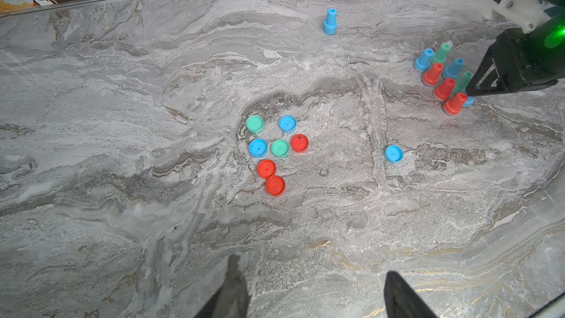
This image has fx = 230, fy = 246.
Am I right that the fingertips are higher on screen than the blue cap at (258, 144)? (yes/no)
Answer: no
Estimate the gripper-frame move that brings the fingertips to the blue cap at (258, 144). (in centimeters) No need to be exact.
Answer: 8cm left, 5cm down, 25cm forward
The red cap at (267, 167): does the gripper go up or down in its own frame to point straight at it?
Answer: down
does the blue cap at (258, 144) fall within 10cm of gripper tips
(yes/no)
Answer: no
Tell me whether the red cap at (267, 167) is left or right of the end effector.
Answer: left
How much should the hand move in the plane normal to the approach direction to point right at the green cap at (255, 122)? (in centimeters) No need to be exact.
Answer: 9cm left, 3cm down
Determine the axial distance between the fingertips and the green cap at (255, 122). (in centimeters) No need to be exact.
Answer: about 28cm
